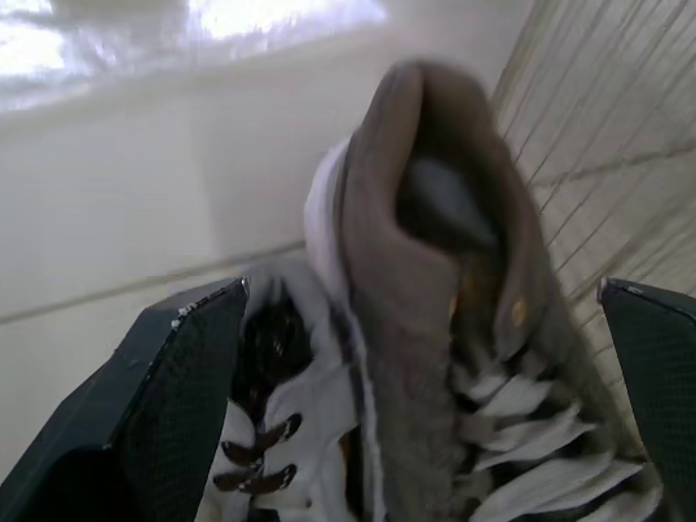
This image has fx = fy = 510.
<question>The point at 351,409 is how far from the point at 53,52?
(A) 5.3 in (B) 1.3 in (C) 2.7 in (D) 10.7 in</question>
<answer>D</answer>
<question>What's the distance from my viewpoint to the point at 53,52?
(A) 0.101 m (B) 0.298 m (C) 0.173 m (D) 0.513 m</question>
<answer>B</answer>
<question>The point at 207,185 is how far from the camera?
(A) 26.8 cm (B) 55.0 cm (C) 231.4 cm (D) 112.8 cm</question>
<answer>A</answer>
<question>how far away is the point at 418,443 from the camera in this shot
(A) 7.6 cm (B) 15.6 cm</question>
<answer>B</answer>
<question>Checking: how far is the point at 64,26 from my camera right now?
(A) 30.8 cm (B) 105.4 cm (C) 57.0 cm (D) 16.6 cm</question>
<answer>A</answer>
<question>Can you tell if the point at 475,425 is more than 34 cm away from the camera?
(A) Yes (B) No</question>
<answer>B</answer>
